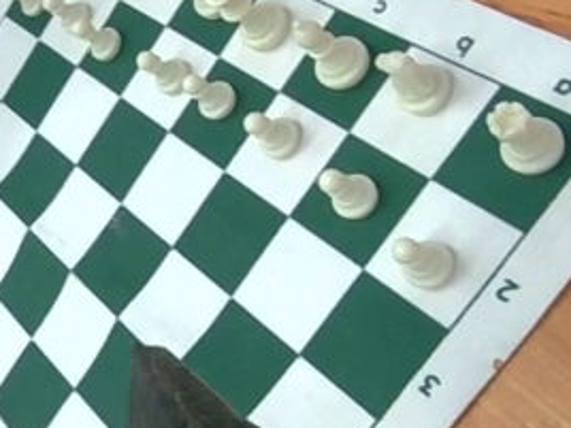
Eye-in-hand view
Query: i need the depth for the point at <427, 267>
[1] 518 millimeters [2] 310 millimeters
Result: [2]
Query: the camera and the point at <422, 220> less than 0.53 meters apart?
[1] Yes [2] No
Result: [1]
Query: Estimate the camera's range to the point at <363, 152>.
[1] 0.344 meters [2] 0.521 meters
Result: [1]
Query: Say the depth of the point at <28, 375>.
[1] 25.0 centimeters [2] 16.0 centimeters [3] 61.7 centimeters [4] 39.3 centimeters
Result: [4]
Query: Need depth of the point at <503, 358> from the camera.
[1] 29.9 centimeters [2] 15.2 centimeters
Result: [1]
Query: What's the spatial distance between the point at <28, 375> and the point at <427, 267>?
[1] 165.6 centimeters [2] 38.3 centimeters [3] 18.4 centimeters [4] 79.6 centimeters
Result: [3]
